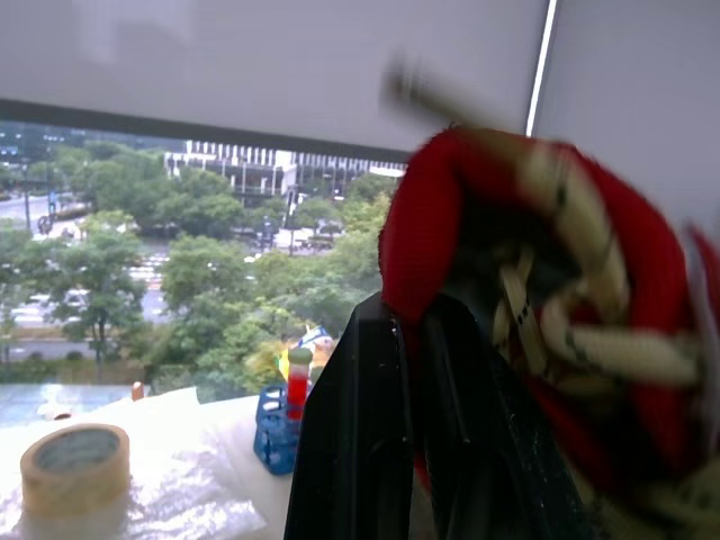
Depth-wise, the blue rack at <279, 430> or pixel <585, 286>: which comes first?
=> pixel <585, 286>
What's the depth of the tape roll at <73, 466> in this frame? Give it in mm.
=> 433mm
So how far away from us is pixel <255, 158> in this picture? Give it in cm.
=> 85.2cm
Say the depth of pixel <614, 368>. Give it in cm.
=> 6.5cm
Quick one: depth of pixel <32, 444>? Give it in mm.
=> 453mm
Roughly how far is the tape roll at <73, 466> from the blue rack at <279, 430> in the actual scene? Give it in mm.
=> 211mm
